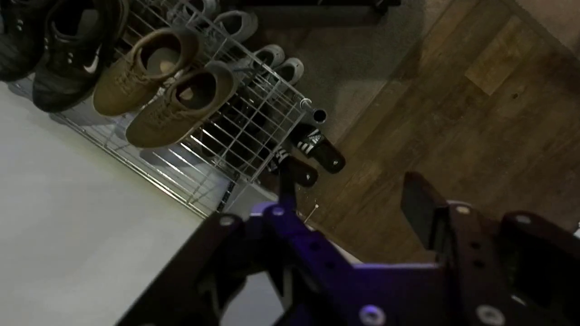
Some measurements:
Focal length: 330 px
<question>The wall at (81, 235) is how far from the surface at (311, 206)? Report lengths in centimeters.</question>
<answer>105.8 cm</answer>
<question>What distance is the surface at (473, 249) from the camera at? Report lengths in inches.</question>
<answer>3.7 in</answer>
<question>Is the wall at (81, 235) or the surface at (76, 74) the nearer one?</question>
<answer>the wall at (81, 235)</answer>
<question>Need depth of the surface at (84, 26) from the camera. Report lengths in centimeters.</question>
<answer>68.6 cm</answer>
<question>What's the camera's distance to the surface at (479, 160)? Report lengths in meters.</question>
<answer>1.514 m</answer>
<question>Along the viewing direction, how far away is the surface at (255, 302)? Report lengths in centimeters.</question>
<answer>78.4 cm</answer>
